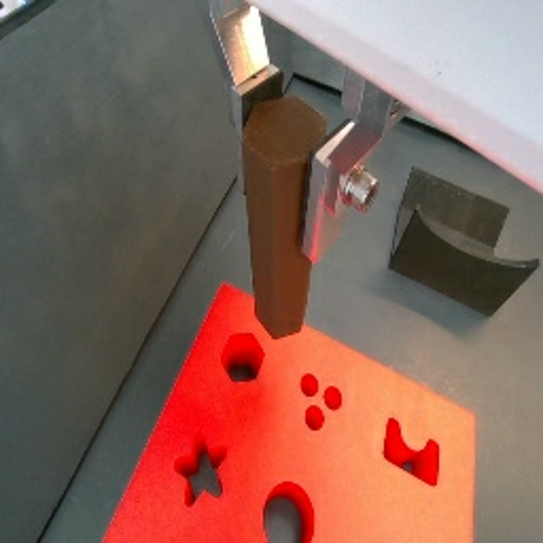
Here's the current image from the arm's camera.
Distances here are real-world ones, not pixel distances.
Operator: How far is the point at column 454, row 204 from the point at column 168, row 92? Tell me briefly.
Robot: I get 35.7 centimeters.
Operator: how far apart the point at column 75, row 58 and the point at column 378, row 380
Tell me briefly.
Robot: I'd say 33.8 centimeters.
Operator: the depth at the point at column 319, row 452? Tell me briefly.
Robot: It's roughly 24.7 centimeters from the lens.
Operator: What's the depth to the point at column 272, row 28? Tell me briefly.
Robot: Depth: 50.6 centimeters.
